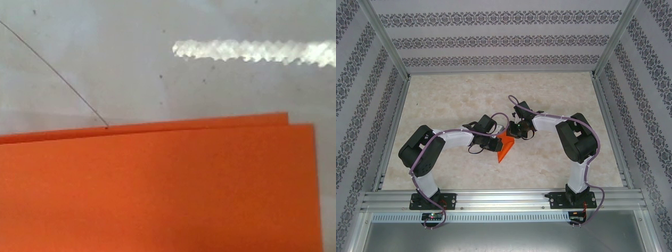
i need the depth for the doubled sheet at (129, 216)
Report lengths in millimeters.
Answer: 90 mm.
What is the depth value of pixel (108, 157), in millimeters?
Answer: 89 mm.
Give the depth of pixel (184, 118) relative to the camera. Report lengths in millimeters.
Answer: 80 mm.
